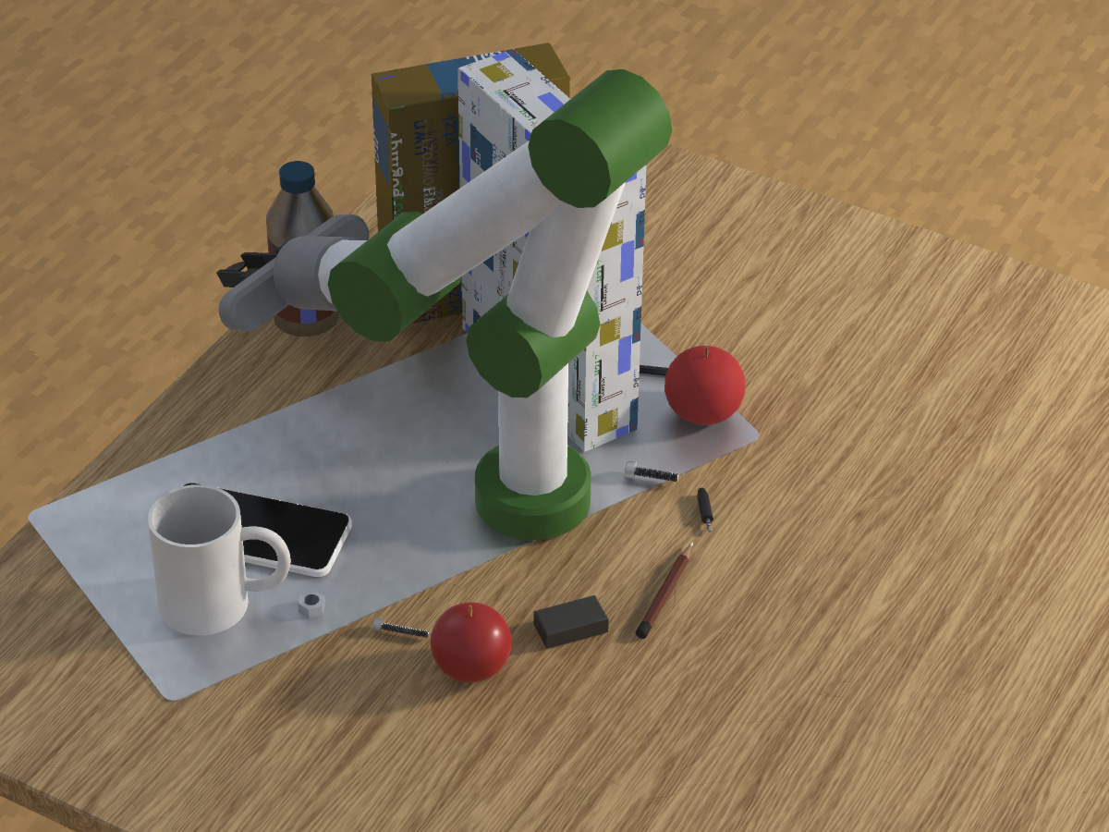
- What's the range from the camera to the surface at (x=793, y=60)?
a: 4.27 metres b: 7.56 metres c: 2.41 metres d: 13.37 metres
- a
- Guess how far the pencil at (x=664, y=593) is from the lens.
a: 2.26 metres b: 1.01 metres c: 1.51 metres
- a
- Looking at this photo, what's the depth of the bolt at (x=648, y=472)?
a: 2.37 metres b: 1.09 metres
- a
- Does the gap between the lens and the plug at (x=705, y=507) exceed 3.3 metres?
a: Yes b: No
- b
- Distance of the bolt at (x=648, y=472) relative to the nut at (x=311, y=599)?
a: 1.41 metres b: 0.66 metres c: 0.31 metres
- c
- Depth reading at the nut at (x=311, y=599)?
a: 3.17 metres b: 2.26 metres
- b
